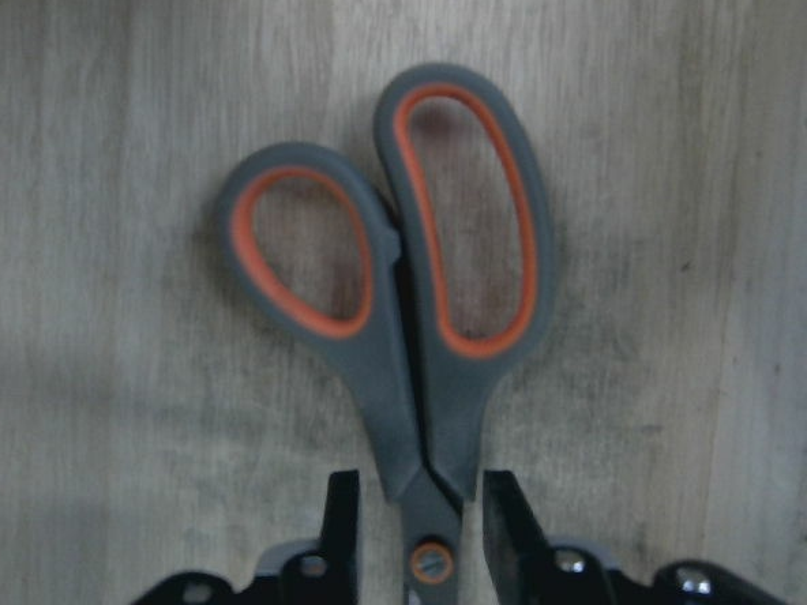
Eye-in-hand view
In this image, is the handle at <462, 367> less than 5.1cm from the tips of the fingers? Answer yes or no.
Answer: yes
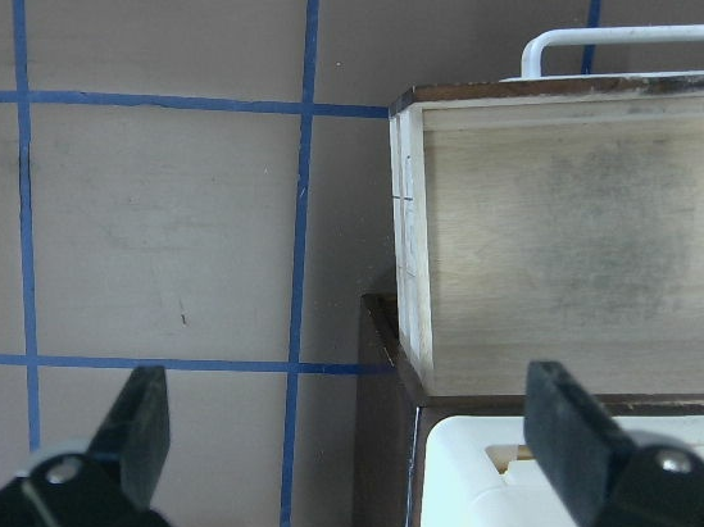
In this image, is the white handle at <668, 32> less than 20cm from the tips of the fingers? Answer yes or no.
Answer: no
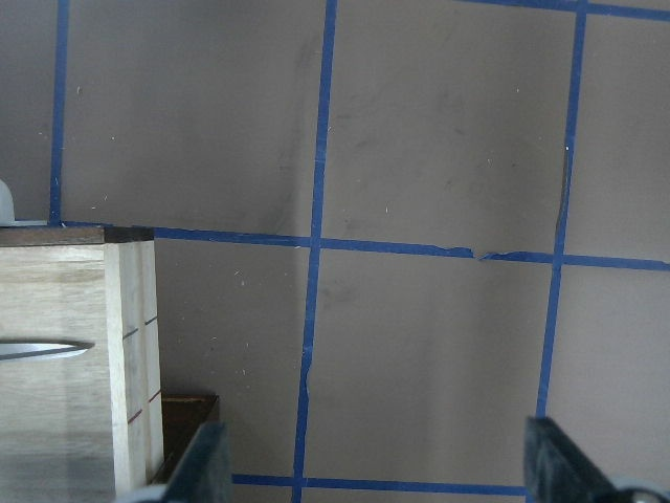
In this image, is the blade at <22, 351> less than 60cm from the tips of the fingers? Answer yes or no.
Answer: yes
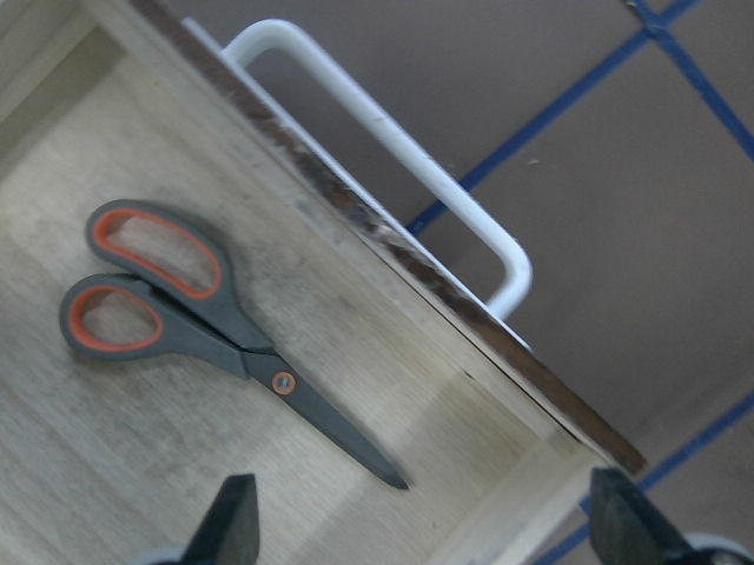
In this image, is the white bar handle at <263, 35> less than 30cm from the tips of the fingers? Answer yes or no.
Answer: yes
